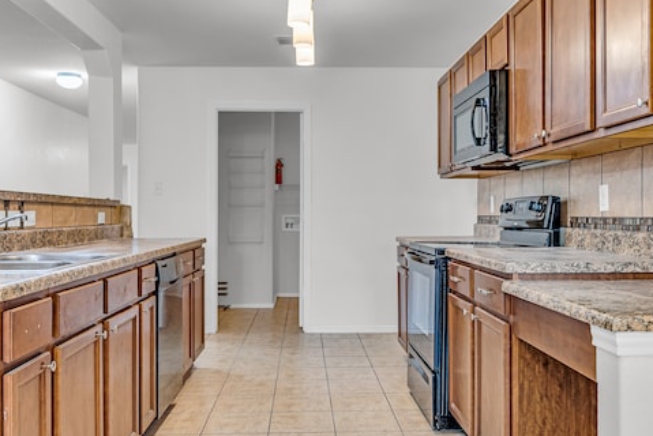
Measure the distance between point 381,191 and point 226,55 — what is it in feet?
5.57

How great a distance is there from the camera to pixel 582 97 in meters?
1.97

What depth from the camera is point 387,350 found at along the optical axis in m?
4.28

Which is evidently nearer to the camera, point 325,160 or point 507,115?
point 507,115

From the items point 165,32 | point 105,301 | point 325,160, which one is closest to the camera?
point 105,301

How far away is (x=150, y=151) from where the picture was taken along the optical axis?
4873 millimetres

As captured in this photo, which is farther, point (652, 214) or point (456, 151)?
point (456, 151)

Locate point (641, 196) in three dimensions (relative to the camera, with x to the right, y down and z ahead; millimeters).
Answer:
(1159, -77, 2094)

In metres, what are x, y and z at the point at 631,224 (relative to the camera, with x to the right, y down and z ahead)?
(1.15, 0.02, 2.14)

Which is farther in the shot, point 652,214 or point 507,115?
point 507,115

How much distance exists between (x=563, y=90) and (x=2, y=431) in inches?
80.4

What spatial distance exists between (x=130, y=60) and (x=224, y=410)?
120 inches

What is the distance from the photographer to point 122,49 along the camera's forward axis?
4.32 m

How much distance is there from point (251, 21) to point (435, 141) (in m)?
1.98

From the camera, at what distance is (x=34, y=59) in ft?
13.0

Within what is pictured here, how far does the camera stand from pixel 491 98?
2.70 meters

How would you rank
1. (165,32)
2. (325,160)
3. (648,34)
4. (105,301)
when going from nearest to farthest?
(648,34), (105,301), (165,32), (325,160)

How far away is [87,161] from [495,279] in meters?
2.96

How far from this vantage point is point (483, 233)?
3915 mm

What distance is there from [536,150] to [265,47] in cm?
255

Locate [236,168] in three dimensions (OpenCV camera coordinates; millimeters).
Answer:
(-984, -543, 6286)

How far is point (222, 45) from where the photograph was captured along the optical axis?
4303 mm

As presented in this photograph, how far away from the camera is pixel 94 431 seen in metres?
1.82
